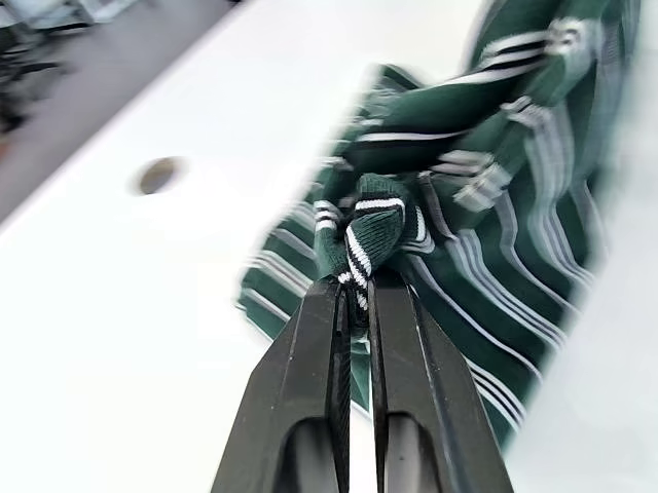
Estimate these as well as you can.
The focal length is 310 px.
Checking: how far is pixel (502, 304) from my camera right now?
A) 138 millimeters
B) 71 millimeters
A)
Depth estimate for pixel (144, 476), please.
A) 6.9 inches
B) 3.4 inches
A)
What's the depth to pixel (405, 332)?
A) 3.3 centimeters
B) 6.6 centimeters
B)
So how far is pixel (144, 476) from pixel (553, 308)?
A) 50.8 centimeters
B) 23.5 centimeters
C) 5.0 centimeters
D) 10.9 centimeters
B)
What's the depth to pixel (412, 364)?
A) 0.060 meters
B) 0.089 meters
A)
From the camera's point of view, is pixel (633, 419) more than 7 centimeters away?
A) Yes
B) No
A)
